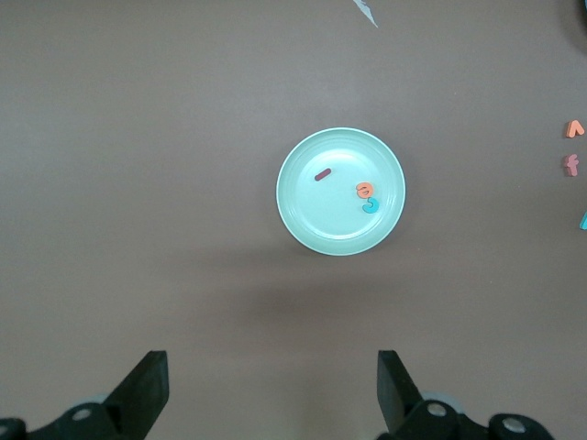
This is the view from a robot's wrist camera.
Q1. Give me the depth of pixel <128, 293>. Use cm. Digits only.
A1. 60.9

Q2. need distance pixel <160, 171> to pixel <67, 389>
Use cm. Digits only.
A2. 43.9

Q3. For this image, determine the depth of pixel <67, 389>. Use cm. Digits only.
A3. 64.2

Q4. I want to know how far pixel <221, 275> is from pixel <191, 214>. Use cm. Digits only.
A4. 11.3

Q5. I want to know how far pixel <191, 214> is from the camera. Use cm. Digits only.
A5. 58.4

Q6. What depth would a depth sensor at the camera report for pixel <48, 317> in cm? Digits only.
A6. 62.1

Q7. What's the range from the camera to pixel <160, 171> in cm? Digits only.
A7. 57.4

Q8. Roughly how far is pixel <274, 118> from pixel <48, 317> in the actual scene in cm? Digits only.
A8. 52.6

